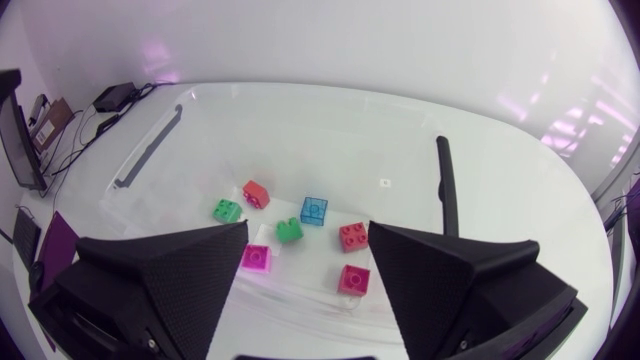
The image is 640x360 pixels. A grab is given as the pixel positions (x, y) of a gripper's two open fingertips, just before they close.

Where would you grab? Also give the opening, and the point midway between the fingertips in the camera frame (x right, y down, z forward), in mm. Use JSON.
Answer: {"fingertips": [[342, 301], [352, 261]], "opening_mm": 54, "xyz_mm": [45, 139, 254]}

